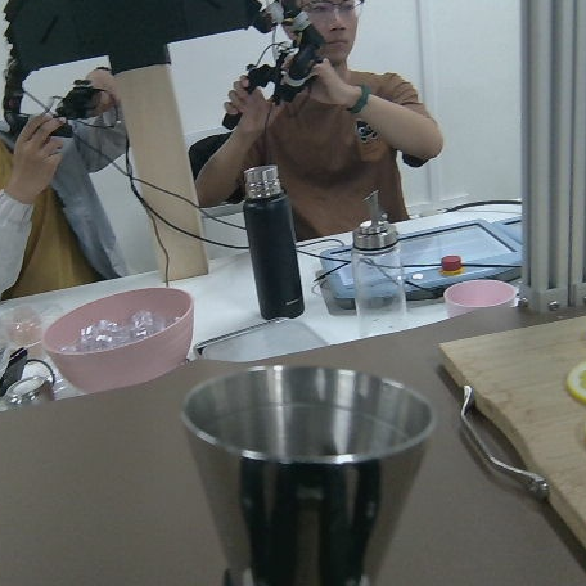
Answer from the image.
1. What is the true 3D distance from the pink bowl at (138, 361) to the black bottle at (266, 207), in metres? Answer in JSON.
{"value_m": 0.284}
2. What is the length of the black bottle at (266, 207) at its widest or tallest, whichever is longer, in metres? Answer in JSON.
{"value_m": 0.220}
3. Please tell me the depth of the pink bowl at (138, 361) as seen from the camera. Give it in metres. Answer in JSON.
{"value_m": 0.686}
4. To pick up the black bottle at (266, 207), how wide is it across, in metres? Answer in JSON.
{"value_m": 0.064}
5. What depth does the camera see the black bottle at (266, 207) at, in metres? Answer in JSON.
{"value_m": 0.826}
